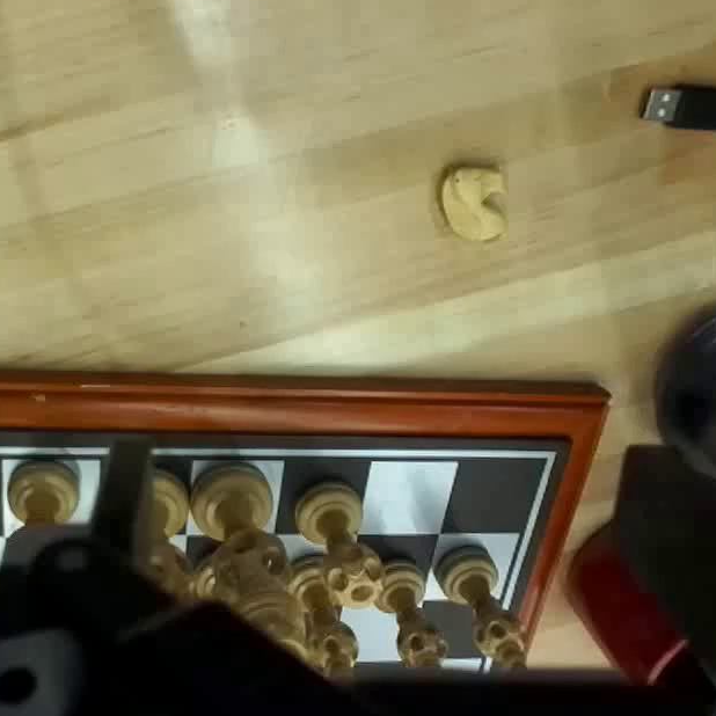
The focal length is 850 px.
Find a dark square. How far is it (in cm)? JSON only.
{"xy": [495, 488], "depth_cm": 39.2}
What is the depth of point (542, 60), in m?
0.33
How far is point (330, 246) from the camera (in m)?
0.35
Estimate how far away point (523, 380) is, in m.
0.39
